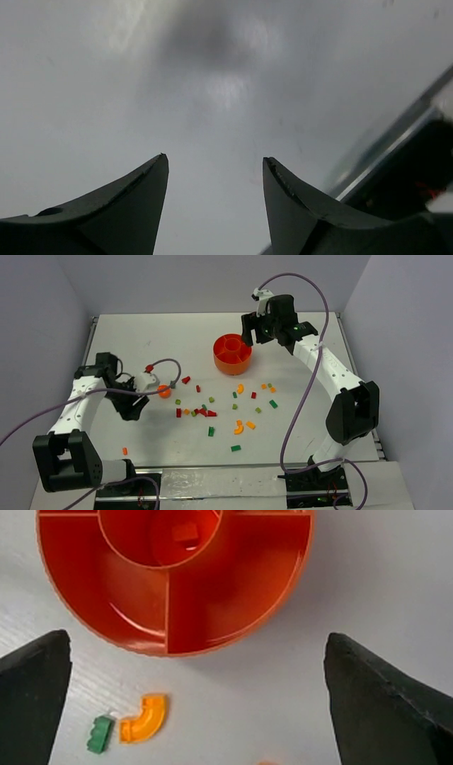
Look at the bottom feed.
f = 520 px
Tell me how far the end effector's fingertips are from the red brick located at <185, 530>. [cm] Tell me briefly.
18.1 centimetres, roughly.
which way to nudge the arm for the orange divided bowl located at <78, 563>, left or right
Answer in a sentence.
The answer is left.
Depth estimate for the orange divided bowl located at <78, 563>, please. [cm] Answer in a sentence.
It's roughly 30.5 centimetres from the lens.
